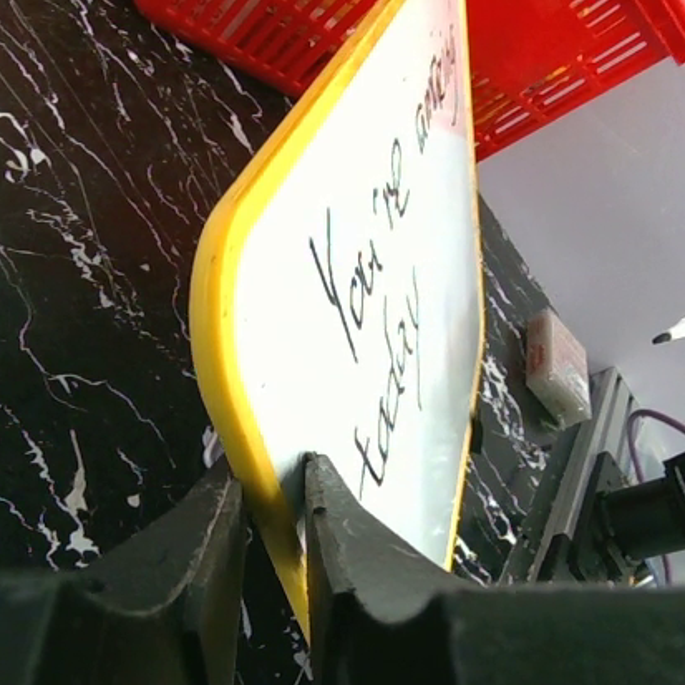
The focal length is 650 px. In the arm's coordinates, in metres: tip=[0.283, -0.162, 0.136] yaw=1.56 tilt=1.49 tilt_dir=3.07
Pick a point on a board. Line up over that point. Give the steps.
Board: pixel (337, 291)
Spot straight below the gripper: (271, 471)
Offset right in the image ≈ 0.006 m
Offset up in the image ≈ 0.046 m
Image right, in the arm's axes = (cos(yaw), sin(yaw)) = (cos(1.56), sin(1.56)) = (0.011, 1.000)
Image up, in the arm's axes = (-sin(yaw), cos(yaw)) = (-1.000, 0.011)
Move = offset right × image right + offset up × image up = 0.006 × (0.011, 1.000) + 0.046 × (-1.000, 0.011) = (-0.046, 0.007) m
Target = tip + move = (0.283, -0.162) + (-0.046, 0.007) = (0.237, -0.155) m
Distance to move = √((-0.046)² + 0.007²) = 0.047 m
Already lined up (within 0.02 m)? 0.047 ≥ 0.02, so no
